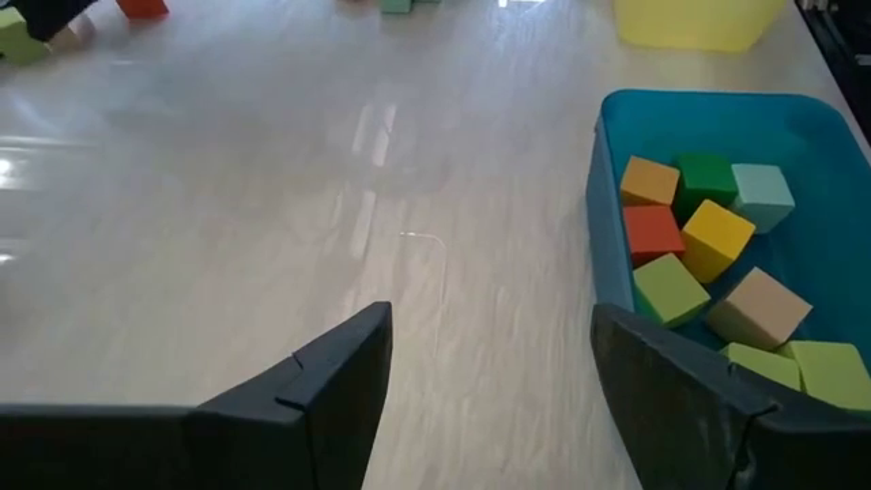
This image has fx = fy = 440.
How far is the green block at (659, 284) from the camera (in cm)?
21.1
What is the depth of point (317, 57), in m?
0.388
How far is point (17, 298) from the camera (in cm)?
26.8
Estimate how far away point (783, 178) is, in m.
0.255
